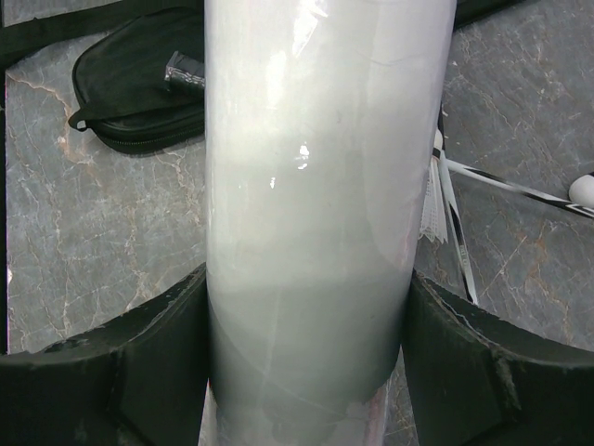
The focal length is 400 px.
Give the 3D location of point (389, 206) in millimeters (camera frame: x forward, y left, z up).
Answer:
(96, -22, 4)

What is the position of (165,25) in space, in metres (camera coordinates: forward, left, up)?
(0.329, 0.106, 0.160)

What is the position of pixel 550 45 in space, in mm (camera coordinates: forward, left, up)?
(341, -223, 155)

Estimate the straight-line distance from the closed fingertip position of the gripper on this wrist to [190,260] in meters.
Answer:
0.18

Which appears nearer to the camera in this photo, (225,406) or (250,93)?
(250,93)

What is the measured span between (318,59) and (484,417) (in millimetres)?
75

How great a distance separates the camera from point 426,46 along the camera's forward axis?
8.9cm

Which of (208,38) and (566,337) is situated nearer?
(208,38)

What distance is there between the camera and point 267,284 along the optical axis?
0.324 ft

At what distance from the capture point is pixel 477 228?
1.015 ft

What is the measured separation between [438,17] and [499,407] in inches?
3.19

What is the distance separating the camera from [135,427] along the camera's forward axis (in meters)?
0.07

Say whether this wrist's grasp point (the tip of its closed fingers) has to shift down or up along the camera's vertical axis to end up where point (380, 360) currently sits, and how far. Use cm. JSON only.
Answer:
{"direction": "down", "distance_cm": 2.1}

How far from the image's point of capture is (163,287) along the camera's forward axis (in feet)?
0.98

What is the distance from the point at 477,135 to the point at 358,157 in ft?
0.91

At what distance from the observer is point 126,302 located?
0.976 ft

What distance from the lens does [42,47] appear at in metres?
0.33

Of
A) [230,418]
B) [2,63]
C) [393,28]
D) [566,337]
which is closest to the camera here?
[393,28]

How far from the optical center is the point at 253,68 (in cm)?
8.7

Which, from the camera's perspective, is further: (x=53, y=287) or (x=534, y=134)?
(x=534, y=134)

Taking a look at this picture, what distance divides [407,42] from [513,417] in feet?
0.24

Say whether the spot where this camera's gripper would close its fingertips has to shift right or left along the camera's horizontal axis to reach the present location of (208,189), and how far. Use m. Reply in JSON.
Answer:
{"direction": "left", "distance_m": 0.028}

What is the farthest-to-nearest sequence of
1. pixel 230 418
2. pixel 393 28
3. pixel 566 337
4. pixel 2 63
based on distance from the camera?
1. pixel 2 63
2. pixel 566 337
3. pixel 230 418
4. pixel 393 28

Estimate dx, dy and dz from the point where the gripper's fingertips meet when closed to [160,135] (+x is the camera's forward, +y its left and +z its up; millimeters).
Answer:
(160, 108, 84)

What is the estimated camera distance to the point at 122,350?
0.07 m

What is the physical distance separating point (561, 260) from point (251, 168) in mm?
307

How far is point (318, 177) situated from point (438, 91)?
3.9 cm
